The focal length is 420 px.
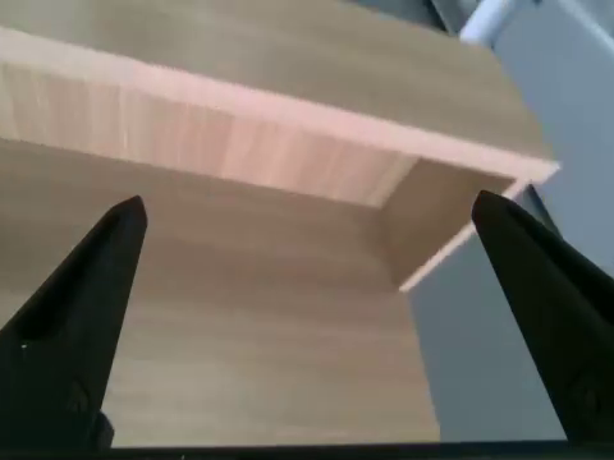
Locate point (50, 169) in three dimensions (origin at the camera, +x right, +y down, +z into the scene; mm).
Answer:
(-323, -77, 498)

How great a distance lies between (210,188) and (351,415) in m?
0.341

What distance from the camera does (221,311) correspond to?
1.570ft

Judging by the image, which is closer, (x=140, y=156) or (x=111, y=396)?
(x=111, y=396)

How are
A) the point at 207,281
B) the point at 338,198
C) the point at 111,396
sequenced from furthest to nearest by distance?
the point at 338,198, the point at 207,281, the point at 111,396

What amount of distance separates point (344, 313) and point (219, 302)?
164 millimetres

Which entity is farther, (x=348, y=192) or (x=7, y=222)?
(x=348, y=192)

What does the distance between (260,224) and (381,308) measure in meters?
0.200

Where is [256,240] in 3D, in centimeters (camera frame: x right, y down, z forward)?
(-6.8, 1.4, 55.5)

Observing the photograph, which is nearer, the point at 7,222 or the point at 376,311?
the point at 7,222

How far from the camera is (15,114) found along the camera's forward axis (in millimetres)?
479

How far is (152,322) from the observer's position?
1.442 feet

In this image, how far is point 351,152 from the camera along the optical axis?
55.8cm

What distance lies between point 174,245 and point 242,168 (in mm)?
144

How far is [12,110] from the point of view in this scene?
18.65 inches

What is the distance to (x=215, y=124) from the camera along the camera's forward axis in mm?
504

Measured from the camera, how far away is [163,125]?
50.3cm

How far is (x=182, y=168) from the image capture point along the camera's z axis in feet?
1.847

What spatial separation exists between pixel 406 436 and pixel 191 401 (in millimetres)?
247

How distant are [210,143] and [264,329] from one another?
9.56 inches

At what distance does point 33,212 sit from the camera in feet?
1.503

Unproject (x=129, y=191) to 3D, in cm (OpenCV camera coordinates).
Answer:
(-23.0, -5.1, 52.3)

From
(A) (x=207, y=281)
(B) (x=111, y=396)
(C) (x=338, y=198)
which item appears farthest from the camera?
(C) (x=338, y=198)
